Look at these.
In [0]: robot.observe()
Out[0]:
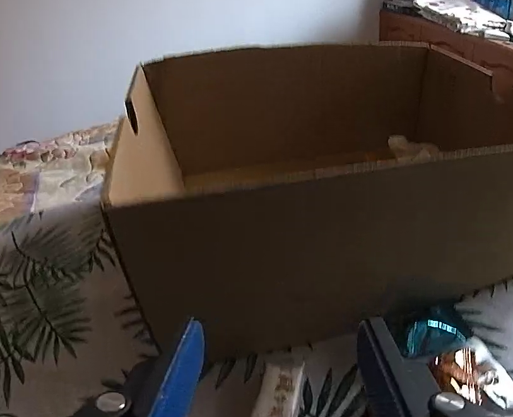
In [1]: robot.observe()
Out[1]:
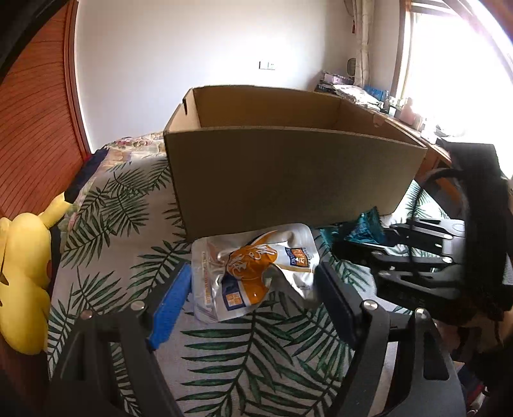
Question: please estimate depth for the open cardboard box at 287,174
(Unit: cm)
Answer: 16.0

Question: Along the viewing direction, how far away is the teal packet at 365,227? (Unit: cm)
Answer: 17.0

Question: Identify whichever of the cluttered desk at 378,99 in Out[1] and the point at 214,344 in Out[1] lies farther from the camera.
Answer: cluttered desk at 378,99 in Out[1]

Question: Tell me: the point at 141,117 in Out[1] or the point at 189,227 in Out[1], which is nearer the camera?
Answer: point at 189,227 in Out[1]

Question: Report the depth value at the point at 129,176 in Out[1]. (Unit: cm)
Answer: 28.7

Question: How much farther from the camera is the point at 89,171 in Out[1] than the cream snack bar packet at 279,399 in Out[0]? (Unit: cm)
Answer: 45.5

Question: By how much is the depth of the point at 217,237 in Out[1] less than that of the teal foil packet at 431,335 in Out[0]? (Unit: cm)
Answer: 6.9

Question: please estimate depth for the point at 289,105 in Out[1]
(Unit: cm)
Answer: 33.0

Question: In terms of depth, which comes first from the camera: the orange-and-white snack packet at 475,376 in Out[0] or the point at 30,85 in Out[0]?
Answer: orange-and-white snack packet at 475,376 in Out[0]

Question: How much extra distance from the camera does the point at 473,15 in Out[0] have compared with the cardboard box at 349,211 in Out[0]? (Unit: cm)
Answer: 125.9

